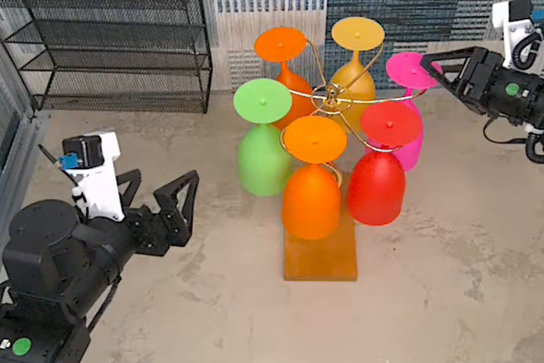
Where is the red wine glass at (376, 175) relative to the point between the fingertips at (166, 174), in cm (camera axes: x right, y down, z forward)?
26.4, 0.5, 7.8
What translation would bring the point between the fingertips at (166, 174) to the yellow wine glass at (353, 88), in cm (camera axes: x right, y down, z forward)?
24.7, -12.4, 20.2
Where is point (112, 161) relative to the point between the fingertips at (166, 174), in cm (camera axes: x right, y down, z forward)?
-3.4, -1.7, -10.2
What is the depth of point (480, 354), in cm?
88.4
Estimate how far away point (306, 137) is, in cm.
71.2
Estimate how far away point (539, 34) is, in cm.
71.6
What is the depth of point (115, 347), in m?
0.899
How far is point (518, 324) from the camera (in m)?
0.922
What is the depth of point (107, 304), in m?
0.628
